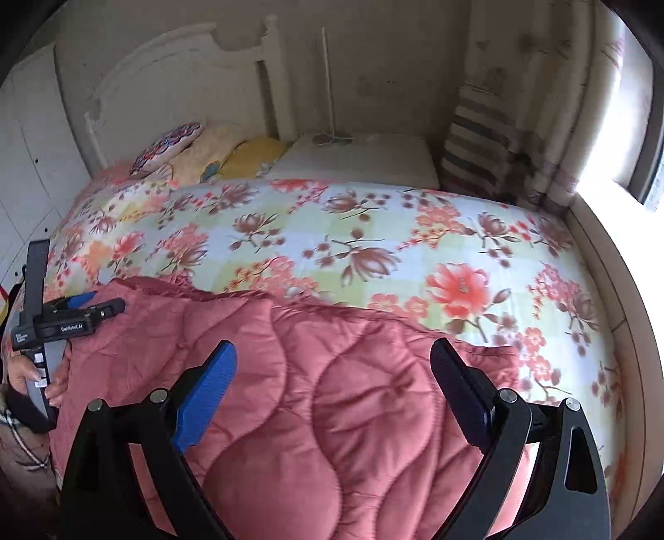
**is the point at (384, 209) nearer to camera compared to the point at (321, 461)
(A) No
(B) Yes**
A

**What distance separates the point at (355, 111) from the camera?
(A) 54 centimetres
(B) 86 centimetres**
B

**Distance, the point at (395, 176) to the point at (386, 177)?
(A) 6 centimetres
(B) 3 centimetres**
B

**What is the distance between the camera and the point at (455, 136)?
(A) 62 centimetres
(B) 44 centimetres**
A

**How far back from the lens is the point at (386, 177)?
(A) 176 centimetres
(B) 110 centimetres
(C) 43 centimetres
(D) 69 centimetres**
D

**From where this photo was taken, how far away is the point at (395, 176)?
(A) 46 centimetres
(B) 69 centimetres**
B

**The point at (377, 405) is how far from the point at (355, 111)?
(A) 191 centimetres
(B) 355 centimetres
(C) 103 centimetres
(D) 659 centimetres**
C

